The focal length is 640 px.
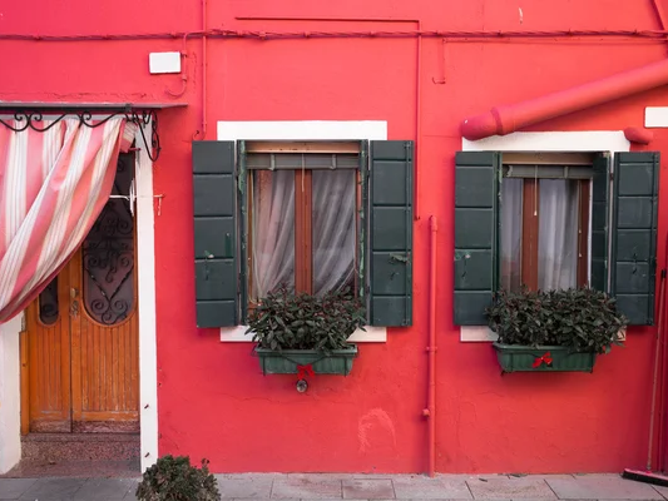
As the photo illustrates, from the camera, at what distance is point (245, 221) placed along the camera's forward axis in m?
4.89

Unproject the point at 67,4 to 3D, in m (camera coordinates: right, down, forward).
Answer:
(-2.02, -1.86, 4.83)

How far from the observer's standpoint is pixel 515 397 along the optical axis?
16.5 ft

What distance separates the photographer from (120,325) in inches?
211

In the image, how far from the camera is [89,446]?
17.4ft

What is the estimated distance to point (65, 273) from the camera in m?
5.36

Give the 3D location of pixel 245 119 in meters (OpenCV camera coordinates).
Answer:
(-0.68, -0.99, 4.87)

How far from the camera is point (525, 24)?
4.89m

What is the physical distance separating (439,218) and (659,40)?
214cm

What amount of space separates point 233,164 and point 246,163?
15 centimetres

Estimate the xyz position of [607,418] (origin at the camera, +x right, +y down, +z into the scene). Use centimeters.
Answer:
(213, 132, 504)

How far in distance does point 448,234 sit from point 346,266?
2.71 feet

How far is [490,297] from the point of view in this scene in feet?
16.1

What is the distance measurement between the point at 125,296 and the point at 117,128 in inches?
59.6

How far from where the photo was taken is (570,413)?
503cm

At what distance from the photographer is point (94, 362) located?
5385mm

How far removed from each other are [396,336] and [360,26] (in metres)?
2.38

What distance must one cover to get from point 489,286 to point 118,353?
3085mm
